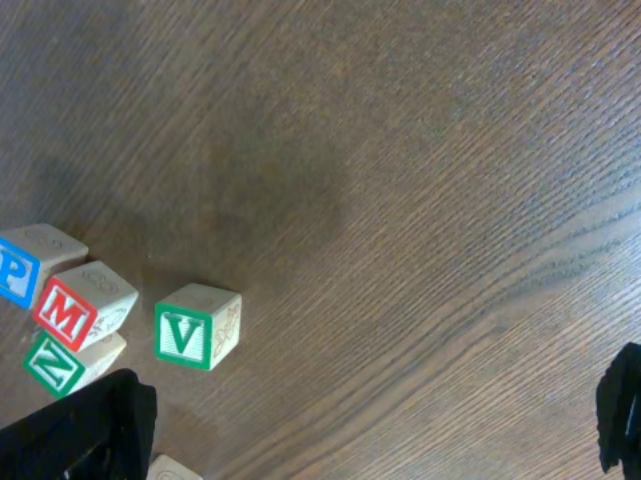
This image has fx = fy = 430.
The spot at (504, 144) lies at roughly 178 mm from the camera.
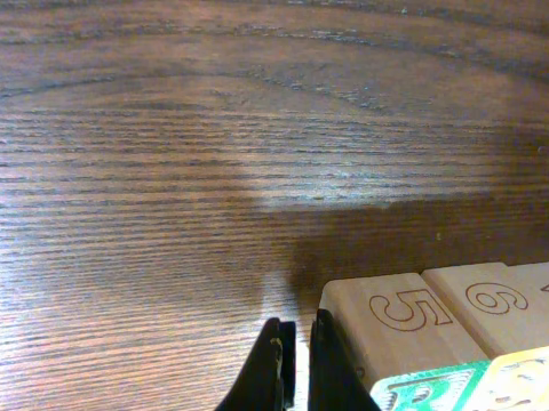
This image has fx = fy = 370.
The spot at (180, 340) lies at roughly 101 mm from the camera.
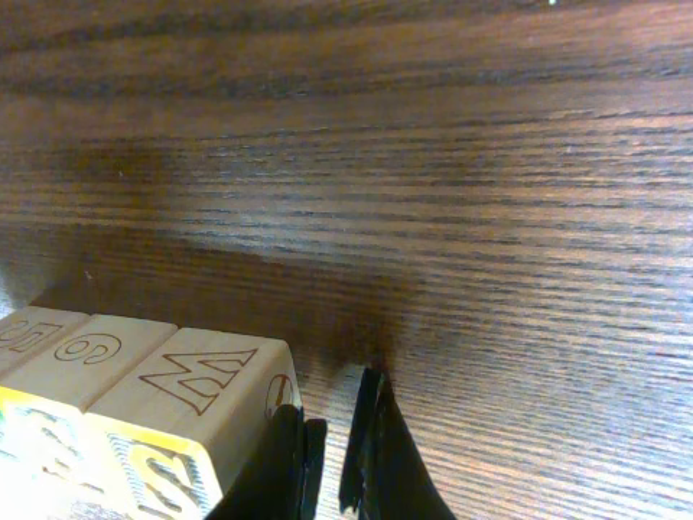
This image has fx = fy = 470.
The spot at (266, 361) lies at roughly 94 mm from the camera.
